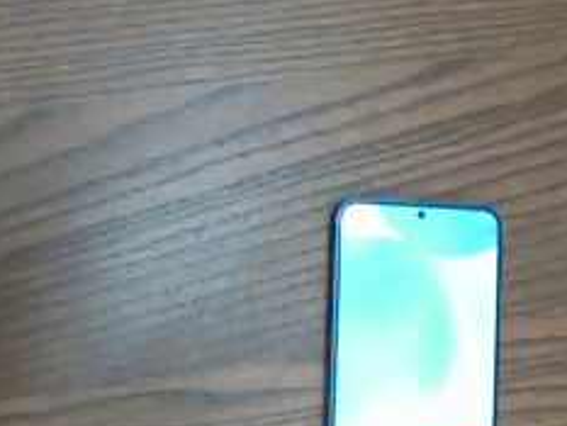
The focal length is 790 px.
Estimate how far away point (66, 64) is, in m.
0.33
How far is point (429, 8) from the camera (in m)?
0.35
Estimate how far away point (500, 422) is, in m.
0.35
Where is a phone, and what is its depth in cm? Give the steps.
Pixel: (414, 261)
Endpoints: (328, 384), (496, 389)
Span in pixels = √((496 − 328)² + (389 − 384)²) = 168 px
Real span ≈ 7.5 cm
Distance = focal length × real span / span in pixels = 790 × 7.5 / 168 = 35.3 cm
